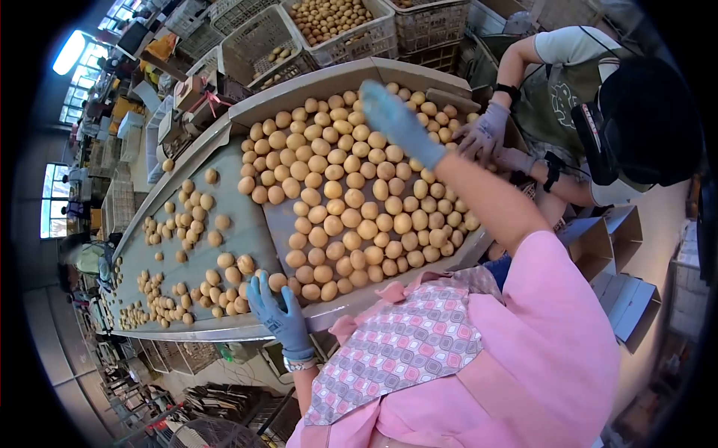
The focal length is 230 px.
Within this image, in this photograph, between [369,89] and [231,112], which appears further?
[231,112]

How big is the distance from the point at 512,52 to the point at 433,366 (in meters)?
0.68

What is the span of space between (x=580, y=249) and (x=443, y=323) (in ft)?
3.81

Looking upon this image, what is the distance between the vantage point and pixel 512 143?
0.68 meters

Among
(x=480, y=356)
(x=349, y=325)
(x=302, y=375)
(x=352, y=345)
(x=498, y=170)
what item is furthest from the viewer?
(x=498, y=170)

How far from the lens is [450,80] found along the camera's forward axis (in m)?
0.48

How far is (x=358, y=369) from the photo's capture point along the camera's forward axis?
0.823 ft

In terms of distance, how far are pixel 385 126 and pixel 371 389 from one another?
1.224 ft

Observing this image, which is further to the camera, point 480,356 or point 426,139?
point 426,139

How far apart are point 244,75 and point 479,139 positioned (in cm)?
110.0

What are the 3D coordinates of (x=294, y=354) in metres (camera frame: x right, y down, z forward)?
(-0.145, 0.254, 0.395)

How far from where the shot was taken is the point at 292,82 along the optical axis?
46.6 cm

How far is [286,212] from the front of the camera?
555mm

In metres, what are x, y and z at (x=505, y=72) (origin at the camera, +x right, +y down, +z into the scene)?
(0.347, -0.389, 0.393)

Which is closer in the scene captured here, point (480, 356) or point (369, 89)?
point (480, 356)

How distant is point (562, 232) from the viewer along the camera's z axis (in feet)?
3.10

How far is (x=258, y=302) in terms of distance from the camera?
41.4 centimetres

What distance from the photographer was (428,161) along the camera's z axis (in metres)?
0.34

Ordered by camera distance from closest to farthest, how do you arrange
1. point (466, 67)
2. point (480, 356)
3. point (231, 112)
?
point (480, 356), point (231, 112), point (466, 67)

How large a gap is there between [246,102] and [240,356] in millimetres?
1366

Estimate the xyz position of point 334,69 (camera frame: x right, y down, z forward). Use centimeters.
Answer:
(-7.9, -39.5, 46.9)

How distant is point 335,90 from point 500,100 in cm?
42.7

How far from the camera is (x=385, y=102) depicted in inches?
13.32
